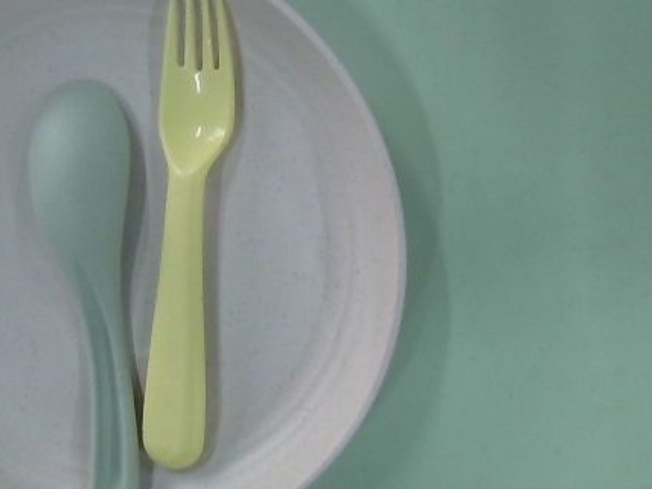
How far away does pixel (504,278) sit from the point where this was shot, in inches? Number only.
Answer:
9.4
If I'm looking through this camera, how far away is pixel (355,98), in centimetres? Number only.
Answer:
20.8
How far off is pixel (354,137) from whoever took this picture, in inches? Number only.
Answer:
8.6
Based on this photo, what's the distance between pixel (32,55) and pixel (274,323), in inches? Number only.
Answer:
4.8
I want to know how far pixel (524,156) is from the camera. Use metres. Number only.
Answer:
0.235
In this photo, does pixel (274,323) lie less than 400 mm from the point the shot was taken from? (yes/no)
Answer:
yes
